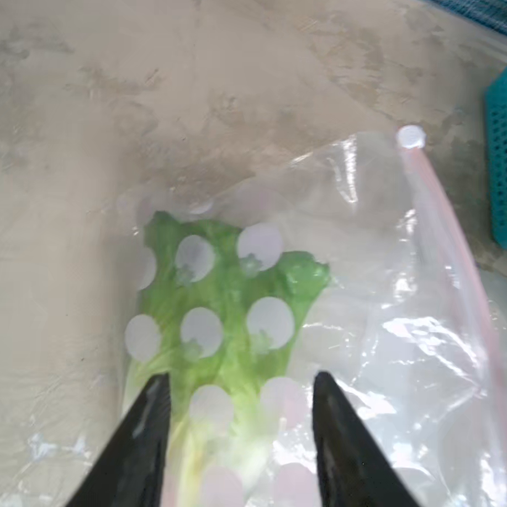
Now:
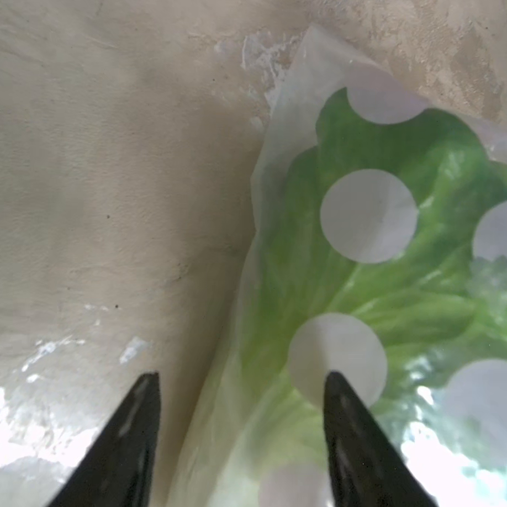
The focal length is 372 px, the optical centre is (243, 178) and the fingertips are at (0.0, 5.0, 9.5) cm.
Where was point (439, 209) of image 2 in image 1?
[167, 254]
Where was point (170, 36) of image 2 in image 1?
[77, 217]
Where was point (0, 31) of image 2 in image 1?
out of view
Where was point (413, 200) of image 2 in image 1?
[154, 255]
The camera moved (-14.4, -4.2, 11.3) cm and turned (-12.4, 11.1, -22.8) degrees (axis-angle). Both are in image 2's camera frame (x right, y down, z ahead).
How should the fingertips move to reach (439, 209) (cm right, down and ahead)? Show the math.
Match in image 1: (167, 254)
Lens distortion: small
Without the rotation = (167, 254) rotated by (12.4, -11.1, 22.8) degrees = (82, 125)
Parallax in x = 82 - 439 = -357 px
Pixels from centre = 82 - 243 = -161 px
Depth = (focal length · move right - pixels from centre · move ahead) / parallax = (372 · (-14.4) - (-161) · 11.3) / (-357) = (-5356.8 - (-1819.3)) / (-357) = -3537.5 / (-357) = 9.9 cm
Right of the camera = (x - centre x) · depth / focal length = (439 - 243) · 9.9 / 372 = 5.2 cm
Down from the camera = (y - centre y) · depth / focal length = (209 - 178) · 9.9 / 372 = 0.8 cm
Offset = (right, down, depth) - fingertips = (5.2, 0.8, 9.9) - (0.0, 5.0, 9.5) = (5.2, -4.2, 0.4) cm
Would the fingertips close on that exact spot? no
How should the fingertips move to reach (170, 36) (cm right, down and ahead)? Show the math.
Match in image 1: (77, 217)
Lens distortion: small
Without the rotation = (77, 217) rotated by (12.4, -11.1, 22.8) degrees = (-8, 45)
Parallax in x = -8 - 170 = -178 px
Pixels from centre = -8 - 243 = -251 px
Depth = (focal length · move right - pixels from centre · move ahead) / parallax = (372 · (-14.4) - (-251) · 11.3) / (-178) = (-5356.8 - (-2836.3)) / (-178) = -2520.5 / (-178) = 14.2 cm
Right of the camera ≈ -2.8 cm
Down from the camera ≈ -5.1 cm
Offset = (right, down, depth) - fingertips = (-2.8, -5.1, 14.2) - (0.0, 5.0, 9.5) = (-2.8, -10.1, 4.7) cm
Would the fingertips close on that exact spot? no
